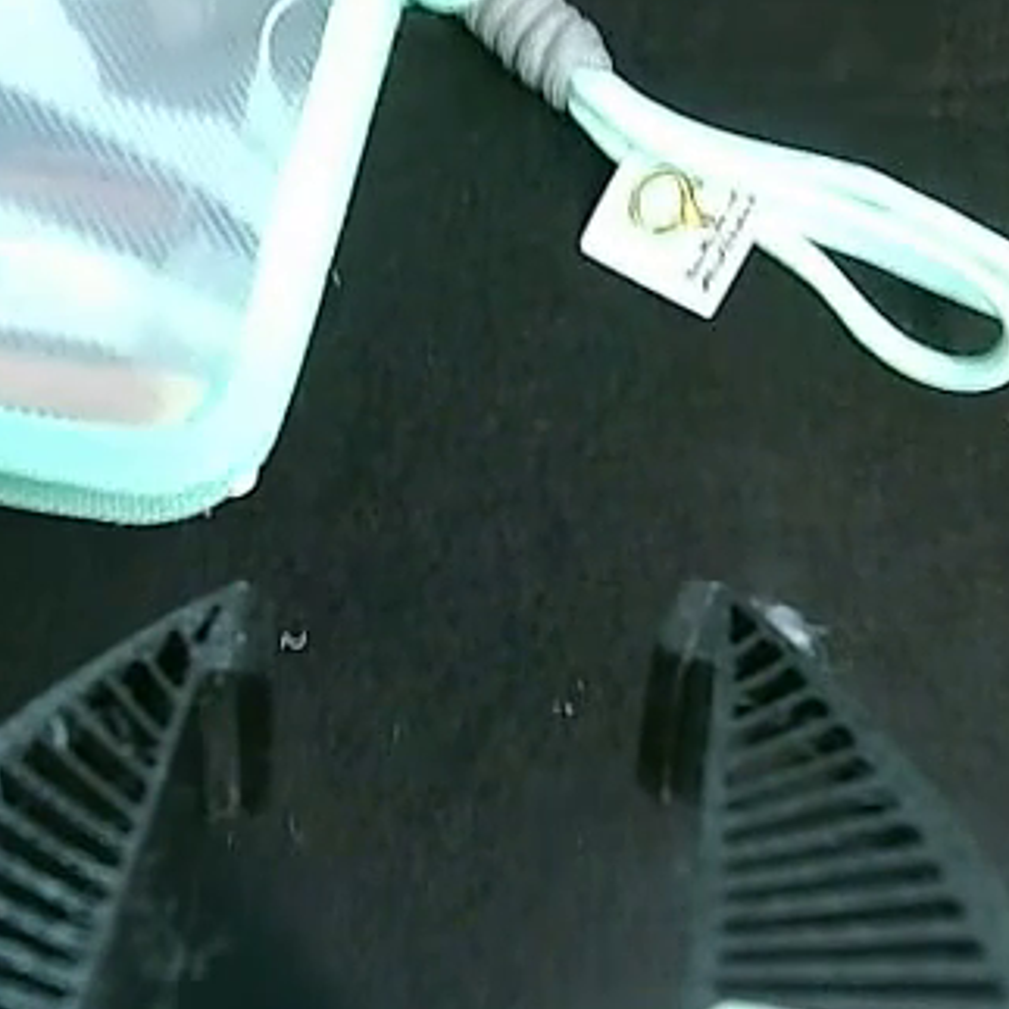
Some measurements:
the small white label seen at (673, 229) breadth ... 28 millimetres
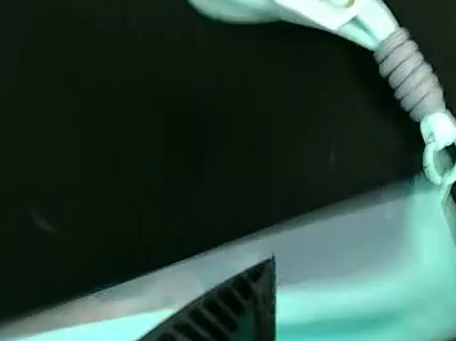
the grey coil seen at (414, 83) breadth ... 15 millimetres
